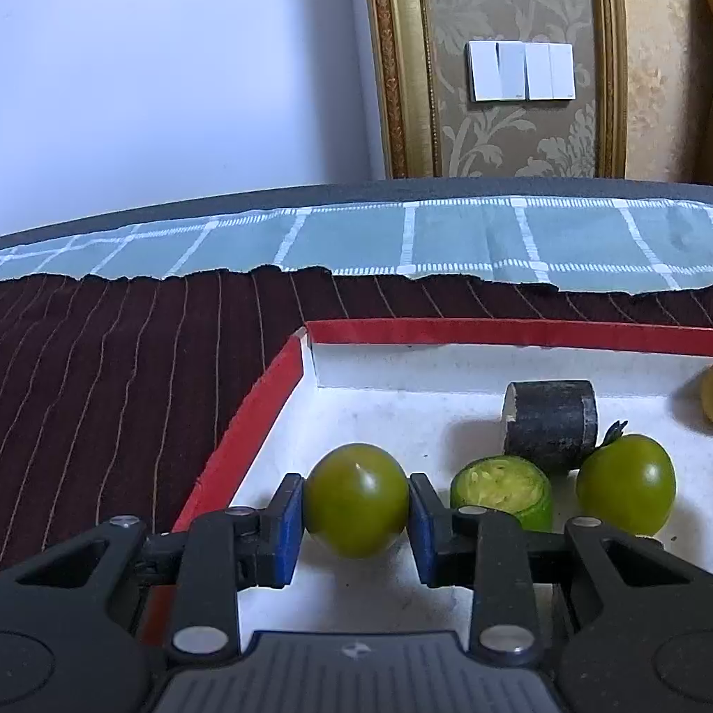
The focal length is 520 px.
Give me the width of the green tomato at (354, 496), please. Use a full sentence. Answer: The green tomato at (354, 496) is approximately 30 mm in width.
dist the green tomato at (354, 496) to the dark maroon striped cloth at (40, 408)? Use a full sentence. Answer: Measured point to point, the green tomato at (354, 496) and the dark maroon striped cloth at (40, 408) are 211 mm apart.
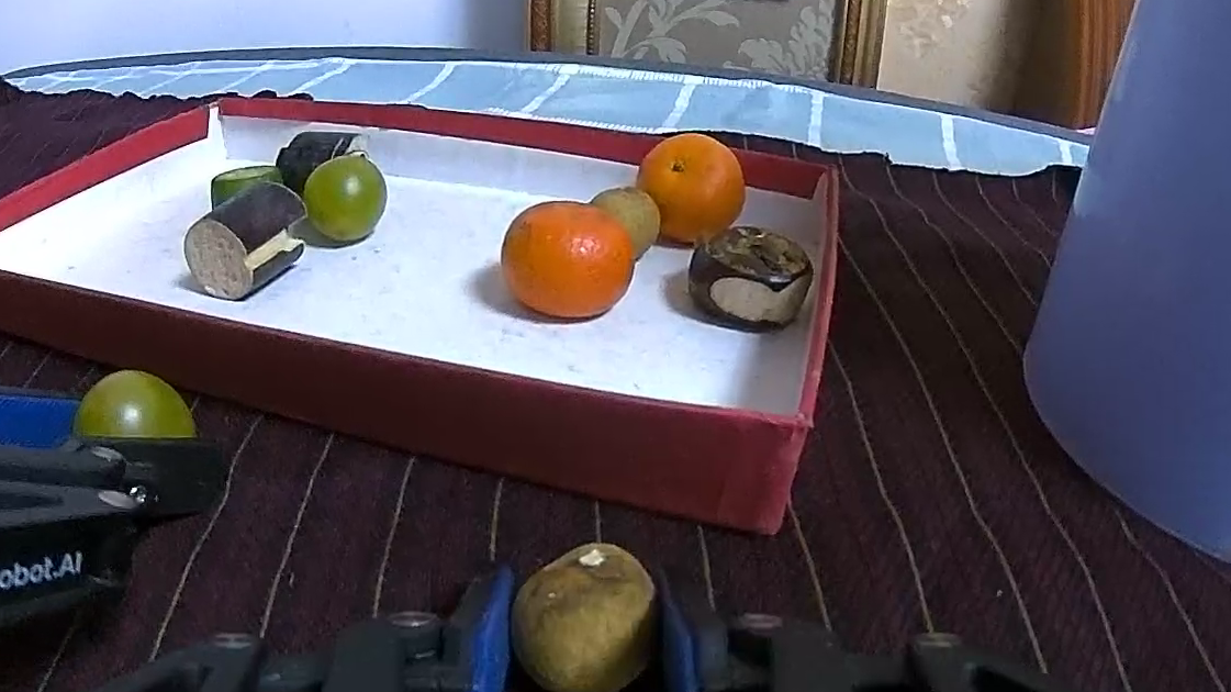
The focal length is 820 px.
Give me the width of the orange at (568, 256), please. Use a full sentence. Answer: The orange at (568, 256) is approximately 42 mm in width.
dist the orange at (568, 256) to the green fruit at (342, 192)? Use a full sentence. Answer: Measured point to point, the orange at (568, 256) and the green fruit at (342, 192) are 107 mm apart.
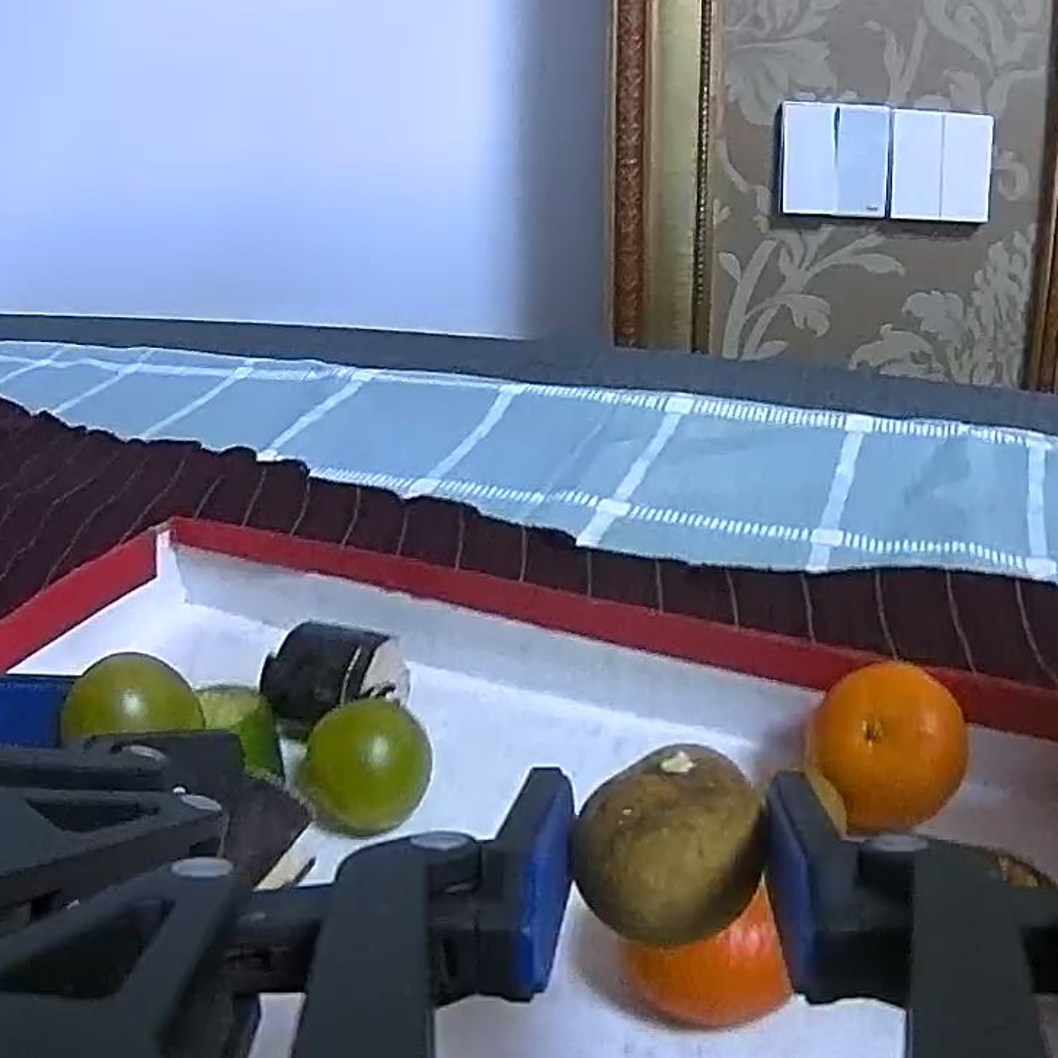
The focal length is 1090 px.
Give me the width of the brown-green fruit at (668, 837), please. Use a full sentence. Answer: The brown-green fruit at (668, 837) is approximately 25 mm in width.
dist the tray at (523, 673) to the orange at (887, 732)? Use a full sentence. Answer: Measured point to point, the tray at (523, 673) and the orange at (887, 732) are 120 mm apart.
